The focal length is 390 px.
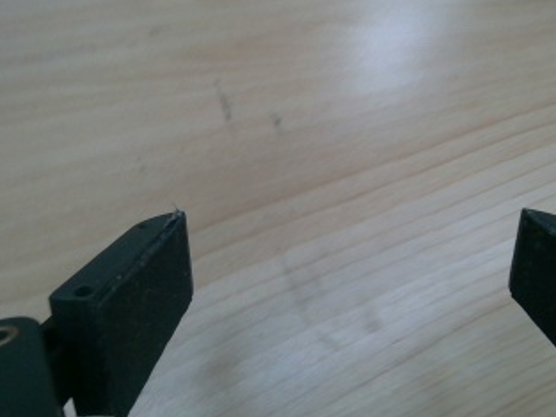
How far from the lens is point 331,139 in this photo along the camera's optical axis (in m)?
0.177

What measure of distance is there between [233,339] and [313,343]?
0.027 meters

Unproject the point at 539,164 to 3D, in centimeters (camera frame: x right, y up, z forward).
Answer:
(11.9, 2.0, 16.6)

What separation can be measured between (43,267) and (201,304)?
61mm

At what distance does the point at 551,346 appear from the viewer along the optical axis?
12.3 centimetres

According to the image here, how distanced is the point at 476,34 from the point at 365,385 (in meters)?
0.210

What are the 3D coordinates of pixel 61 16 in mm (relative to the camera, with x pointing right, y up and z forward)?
(-126, 112, 235)

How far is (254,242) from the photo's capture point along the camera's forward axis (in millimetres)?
150

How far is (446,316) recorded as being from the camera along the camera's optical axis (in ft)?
0.430

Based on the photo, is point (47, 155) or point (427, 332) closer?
point (427, 332)

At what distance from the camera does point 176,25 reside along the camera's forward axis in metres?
0.228

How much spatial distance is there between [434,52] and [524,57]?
0.052 metres

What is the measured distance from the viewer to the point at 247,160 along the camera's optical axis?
172 millimetres

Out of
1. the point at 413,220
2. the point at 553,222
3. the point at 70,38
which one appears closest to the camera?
the point at 553,222

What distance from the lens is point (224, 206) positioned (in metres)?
0.159

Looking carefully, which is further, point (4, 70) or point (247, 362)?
point (4, 70)

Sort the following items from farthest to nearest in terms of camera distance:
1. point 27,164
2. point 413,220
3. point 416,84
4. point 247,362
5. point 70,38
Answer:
1. point 70,38
2. point 416,84
3. point 27,164
4. point 413,220
5. point 247,362

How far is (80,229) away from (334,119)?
0.391ft

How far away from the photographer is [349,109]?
18.8 centimetres

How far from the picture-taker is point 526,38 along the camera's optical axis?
0.710 feet

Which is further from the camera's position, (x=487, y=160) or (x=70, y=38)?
(x=70, y=38)

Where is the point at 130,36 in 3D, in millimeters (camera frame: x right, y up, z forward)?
(-82, 97, 224)

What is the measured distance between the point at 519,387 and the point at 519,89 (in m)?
0.151
